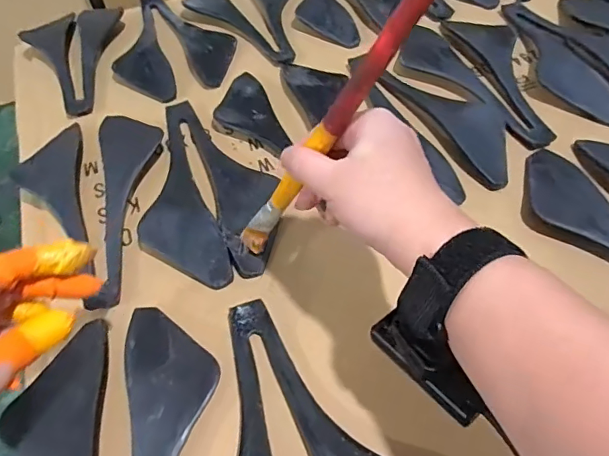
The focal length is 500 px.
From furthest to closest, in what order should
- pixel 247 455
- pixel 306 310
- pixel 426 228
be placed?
1. pixel 306 310
2. pixel 247 455
3. pixel 426 228

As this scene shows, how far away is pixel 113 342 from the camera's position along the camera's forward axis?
0.389 metres

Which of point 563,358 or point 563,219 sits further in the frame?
point 563,219

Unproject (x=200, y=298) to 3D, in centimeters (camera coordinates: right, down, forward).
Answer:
(-8.3, 5.7, 40.6)

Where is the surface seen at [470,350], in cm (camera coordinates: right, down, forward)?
(7.4, 5.4, 21.9)

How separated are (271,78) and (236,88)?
4.3 centimetres

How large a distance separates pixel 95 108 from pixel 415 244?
0.457m

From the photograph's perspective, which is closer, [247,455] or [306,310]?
[247,455]

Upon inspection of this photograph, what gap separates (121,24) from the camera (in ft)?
2.153

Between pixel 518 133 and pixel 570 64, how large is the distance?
10.5 cm

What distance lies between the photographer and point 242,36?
2.030 ft

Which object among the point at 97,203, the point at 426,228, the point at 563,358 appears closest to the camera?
the point at 563,358

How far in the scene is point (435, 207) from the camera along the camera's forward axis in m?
0.250

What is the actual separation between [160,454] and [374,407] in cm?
14.2

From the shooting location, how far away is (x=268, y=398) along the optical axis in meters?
0.347

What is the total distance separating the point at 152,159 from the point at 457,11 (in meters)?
0.431

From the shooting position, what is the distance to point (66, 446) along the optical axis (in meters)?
0.327

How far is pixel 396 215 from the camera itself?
25.0cm

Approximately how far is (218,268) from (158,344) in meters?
0.075

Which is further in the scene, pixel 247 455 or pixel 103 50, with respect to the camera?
pixel 103 50

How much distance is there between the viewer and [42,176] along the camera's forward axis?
0.476 m

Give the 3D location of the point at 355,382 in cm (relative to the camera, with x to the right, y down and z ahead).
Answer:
(3.7, 11.0, 35.8)

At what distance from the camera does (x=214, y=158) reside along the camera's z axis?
490 mm
